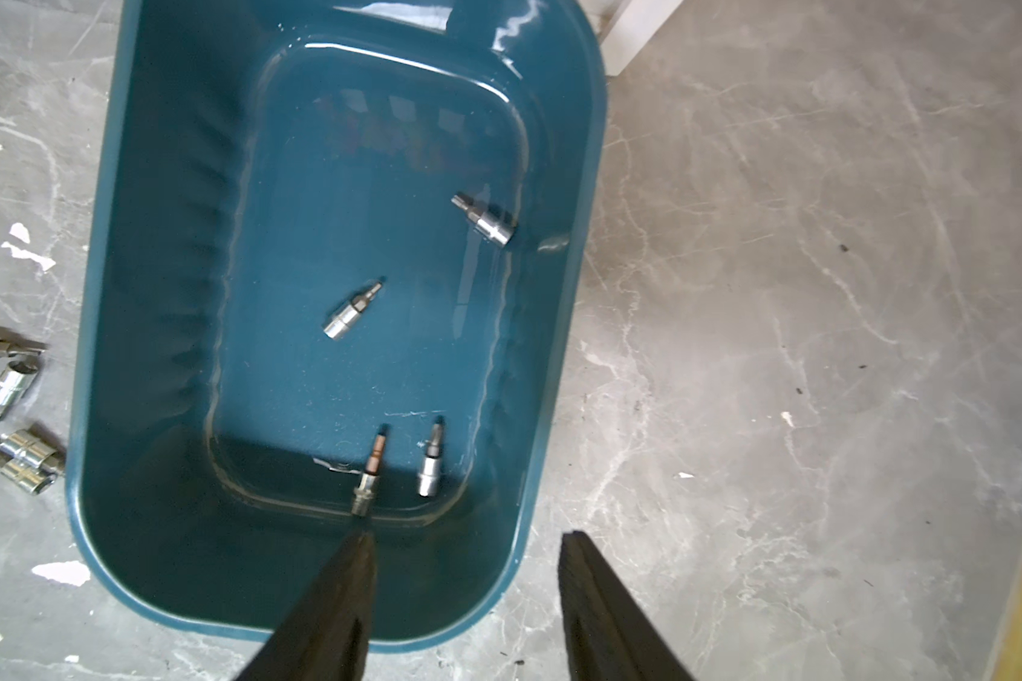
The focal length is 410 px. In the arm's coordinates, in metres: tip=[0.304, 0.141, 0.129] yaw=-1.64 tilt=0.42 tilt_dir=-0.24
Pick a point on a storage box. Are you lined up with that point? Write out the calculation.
Storage box: at (522, 17)
Spot straight below the gripper: (446, 409)
Error right in the picture: about 0.027 m
Error up in the picture: about 0.157 m
Picture right, in the arm's axes = (cos(yaw), sin(yaw)) = (cos(-1.64), sin(-1.64)) = (-0.069, -0.998)
Picture up, in the arm's axes = (-sin(yaw), cos(yaw)) = (0.998, -0.069)
Move = error right * picture right + error up * picture up = 0.027 * (-0.069, -0.998) + 0.157 * (0.998, -0.069) = (0.155, -0.038) m
Goal = tip + move = (0.304, 0.141) + (0.155, -0.038) = (0.459, 0.103) m
Distance to move = sqrt(0.155^2 + (-0.038)^2) = 0.160 m
Lined up (within 0.02 m)? 0.160 >= 0.02, so no
